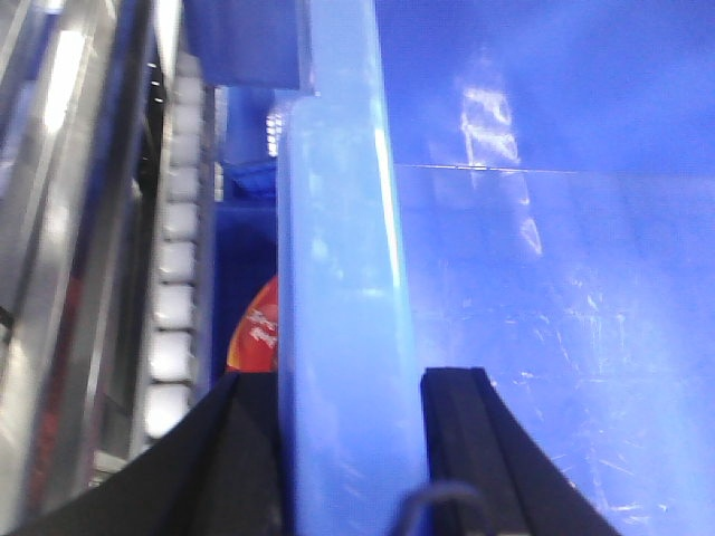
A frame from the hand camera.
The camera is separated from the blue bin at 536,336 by 294 millimetres.
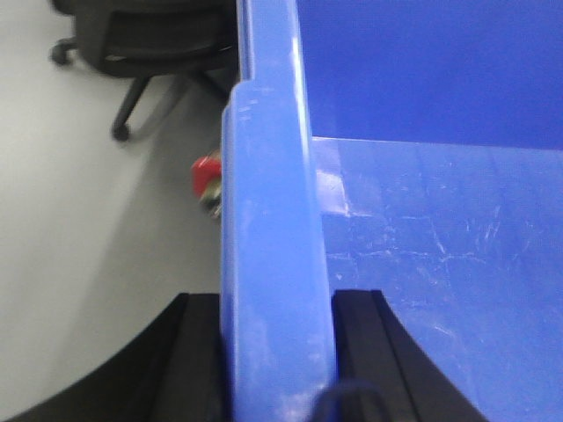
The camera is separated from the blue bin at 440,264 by 290 millimetres.
